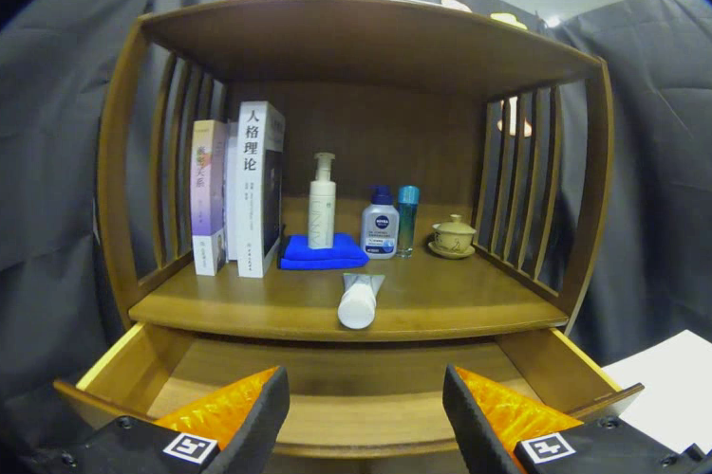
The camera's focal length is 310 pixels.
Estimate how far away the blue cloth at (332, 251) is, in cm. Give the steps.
Actual size ≈ 12.1 cm
Edge pixels: (284, 253), (362, 250)
Apparent size = √((362 - 284)² + (253 - 250)²) = 78 px
Distance = focal length · actual size / apparent size = 310 · 12.1 / 78 = 48.1 cm
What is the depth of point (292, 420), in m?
0.29
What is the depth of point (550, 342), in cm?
33.4
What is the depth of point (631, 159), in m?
0.78
